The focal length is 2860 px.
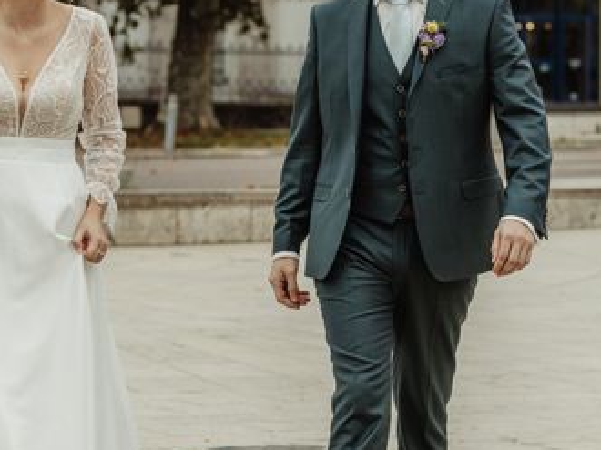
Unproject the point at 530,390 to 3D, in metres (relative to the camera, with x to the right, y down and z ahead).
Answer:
(1.03, 0.74, 12.83)

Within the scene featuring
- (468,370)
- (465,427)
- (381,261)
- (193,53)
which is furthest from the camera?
(193,53)

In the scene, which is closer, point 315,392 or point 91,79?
point 91,79

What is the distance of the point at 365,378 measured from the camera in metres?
7.05

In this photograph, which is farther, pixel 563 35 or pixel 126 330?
pixel 563 35

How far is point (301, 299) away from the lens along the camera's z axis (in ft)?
23.8

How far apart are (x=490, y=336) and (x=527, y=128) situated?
26.8 ft

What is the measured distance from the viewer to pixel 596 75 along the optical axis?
62.6 m

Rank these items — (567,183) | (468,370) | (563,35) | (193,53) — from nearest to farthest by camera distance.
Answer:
(468,370) < (567,183) < (193,53) < (563,35)

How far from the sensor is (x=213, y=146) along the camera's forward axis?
4473 cm

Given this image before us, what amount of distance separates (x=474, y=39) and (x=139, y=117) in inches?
1785

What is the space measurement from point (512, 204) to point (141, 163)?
1215 inches

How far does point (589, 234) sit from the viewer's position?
23050 millimetres

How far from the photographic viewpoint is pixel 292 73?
57259mm

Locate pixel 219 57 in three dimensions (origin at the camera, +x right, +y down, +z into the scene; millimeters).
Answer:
(-1610, -3328, 56809)

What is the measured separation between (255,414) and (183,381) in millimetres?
1255

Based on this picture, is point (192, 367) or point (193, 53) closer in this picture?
point (192, 367)

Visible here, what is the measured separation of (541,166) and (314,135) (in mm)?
603

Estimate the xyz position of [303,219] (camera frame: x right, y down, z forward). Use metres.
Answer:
(0.01, -0.01, 7.27)

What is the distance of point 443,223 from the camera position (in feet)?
23.4

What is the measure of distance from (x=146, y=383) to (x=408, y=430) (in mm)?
5785

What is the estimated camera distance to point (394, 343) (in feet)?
24.0

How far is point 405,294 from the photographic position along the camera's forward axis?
7230 mm
